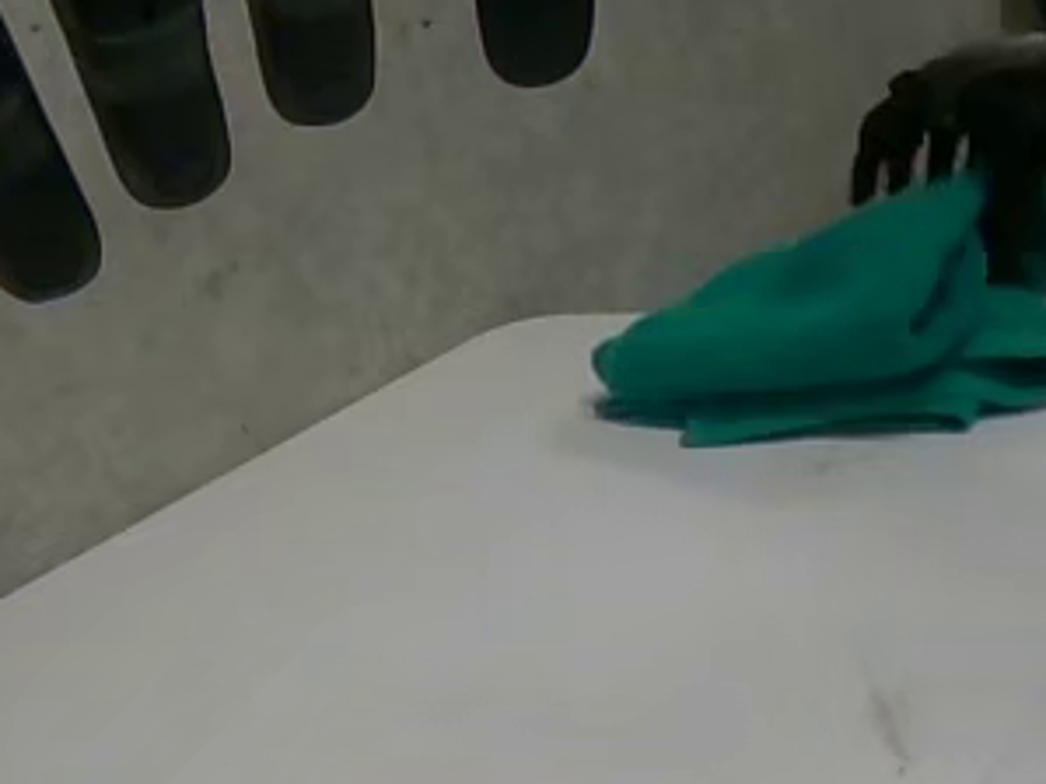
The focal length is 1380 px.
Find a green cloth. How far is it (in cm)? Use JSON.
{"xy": [865, 327], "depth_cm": 59.3}
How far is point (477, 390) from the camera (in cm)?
85.5
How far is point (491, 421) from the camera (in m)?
0.787
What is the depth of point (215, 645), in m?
0.595
